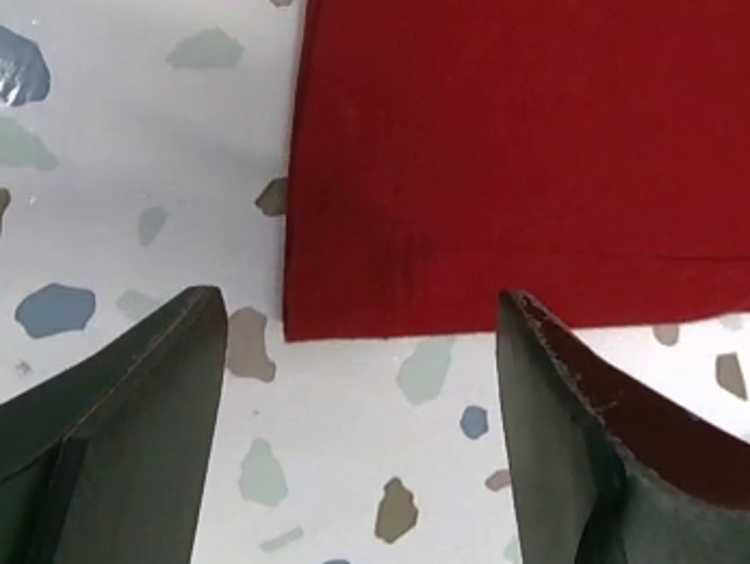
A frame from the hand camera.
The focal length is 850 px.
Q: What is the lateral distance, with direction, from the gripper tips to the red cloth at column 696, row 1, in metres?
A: right: 0.073
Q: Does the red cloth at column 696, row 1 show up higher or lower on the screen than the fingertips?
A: higher
